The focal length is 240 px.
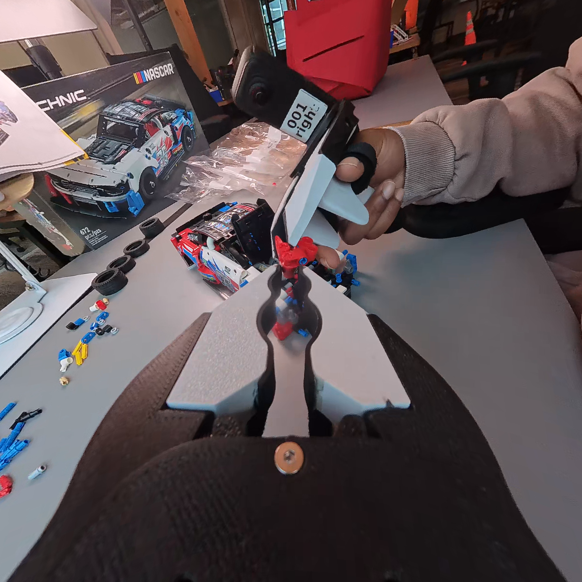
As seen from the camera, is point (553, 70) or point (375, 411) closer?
point (375, 411)

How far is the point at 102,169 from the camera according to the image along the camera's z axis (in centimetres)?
49.7

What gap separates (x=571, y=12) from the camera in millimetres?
775

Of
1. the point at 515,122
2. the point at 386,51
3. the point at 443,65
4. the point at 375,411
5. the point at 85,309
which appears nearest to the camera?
the point at 375,411

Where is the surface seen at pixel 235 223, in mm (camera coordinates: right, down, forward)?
(-55, -66, 239)

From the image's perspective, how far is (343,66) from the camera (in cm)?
75.2

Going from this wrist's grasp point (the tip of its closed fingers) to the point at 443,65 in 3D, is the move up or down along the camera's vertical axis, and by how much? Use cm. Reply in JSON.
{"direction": "up", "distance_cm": 200.0}

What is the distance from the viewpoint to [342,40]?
721 millimetres

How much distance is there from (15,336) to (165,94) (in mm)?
550

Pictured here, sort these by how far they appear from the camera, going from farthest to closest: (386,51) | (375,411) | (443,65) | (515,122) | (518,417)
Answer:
(443,65) → (386,51) → (515,122) → (518,417) → (375,411)

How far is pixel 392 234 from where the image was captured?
1.028ft

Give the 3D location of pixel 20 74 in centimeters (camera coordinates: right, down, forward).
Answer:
(-71.5, -57.1, 64.5)

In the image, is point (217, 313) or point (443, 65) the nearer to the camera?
point (217, 313)

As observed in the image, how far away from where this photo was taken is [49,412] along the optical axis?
24.1 centimetres

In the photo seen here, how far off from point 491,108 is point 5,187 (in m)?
0.59

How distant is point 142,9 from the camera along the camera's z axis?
4.13 m

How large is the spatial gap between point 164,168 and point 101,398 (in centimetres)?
54.1

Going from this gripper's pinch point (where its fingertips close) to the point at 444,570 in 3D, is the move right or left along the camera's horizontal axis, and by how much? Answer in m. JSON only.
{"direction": "right", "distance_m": 0.024}

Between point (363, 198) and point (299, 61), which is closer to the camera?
point (363, 198)

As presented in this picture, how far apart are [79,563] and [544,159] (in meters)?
0.40

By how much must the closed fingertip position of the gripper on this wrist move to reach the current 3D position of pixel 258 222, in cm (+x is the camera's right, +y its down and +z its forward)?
(-3.3, -5.6, 9.8)

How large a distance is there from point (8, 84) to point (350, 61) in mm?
811

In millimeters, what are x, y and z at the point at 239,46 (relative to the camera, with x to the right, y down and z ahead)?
(-966, -4600, 4589)

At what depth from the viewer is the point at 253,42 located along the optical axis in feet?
16.17

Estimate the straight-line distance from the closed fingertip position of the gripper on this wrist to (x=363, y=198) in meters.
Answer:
0.12

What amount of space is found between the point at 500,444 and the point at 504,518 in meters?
0.14

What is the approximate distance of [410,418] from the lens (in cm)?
6.1
